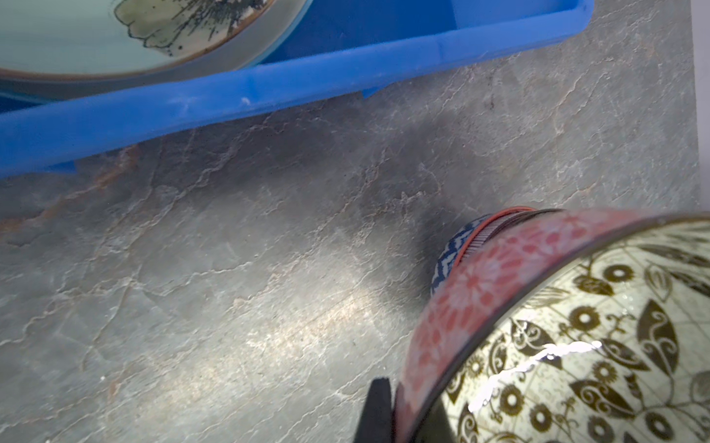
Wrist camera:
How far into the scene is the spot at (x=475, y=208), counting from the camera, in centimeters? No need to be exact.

27 cm

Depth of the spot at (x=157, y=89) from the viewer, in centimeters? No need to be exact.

10 cm

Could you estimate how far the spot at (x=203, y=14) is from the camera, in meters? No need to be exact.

0.15 m

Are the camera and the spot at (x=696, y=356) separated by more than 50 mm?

Yes

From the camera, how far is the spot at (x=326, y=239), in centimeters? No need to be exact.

22 cm

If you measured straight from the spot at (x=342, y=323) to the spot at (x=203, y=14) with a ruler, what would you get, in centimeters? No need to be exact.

18 cm

